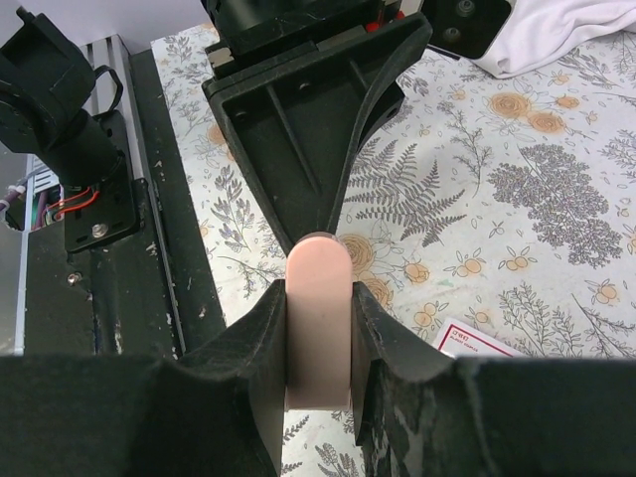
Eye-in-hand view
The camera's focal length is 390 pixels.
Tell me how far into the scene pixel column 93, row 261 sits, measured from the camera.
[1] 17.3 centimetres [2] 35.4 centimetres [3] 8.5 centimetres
2
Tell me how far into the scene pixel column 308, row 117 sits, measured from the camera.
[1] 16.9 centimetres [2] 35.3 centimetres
1
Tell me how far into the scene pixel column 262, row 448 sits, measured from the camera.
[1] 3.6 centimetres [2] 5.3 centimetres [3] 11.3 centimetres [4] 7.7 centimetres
4
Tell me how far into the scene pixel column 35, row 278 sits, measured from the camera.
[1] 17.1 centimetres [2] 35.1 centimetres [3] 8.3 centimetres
2
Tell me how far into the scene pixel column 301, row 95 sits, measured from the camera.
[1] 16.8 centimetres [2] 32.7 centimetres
1
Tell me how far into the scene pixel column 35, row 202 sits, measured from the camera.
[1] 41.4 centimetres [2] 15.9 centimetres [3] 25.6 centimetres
1
